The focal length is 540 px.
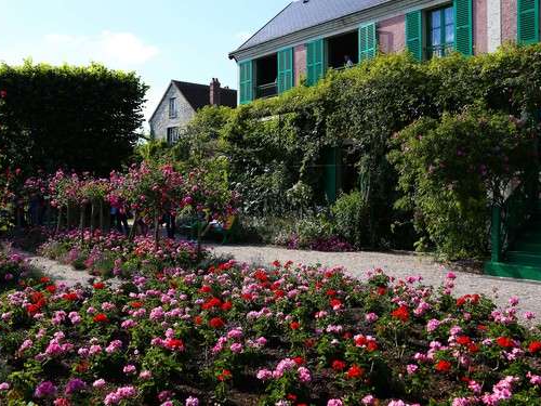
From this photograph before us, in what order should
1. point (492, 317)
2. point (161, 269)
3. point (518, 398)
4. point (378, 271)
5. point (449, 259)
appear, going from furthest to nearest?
point (449, 259)
point (161, 269)
point (378, 271)
point (492, 317)
point (518, 398)

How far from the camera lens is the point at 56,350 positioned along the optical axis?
11.4 ft

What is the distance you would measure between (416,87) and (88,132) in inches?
405

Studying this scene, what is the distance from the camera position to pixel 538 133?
9.47m

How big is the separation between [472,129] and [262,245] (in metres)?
5.78

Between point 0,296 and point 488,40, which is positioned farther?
point 488,40

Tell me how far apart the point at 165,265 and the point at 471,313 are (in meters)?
4.53

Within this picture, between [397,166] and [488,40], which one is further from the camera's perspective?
[488,40]

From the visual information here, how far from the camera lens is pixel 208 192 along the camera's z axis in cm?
854

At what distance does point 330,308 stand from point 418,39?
10.9 metres

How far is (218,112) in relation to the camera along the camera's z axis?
1778 cm

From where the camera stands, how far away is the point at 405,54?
1170 cm

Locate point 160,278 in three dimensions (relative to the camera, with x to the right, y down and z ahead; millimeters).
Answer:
(-1246, 859, 6140)

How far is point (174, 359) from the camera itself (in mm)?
3521

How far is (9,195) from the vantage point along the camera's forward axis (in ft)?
26.5

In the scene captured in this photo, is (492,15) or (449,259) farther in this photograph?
(492,15)

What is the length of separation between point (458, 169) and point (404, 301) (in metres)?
4.47

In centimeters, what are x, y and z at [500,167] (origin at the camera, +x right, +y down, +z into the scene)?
(366, -57, 868)

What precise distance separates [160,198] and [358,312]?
4300 millimetres

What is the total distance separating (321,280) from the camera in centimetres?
592

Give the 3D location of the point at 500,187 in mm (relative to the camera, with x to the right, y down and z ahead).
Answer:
(3941, -260, 9337)

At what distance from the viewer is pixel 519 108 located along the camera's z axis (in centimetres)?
1013

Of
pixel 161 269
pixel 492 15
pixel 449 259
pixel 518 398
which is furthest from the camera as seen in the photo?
pixel 492 15
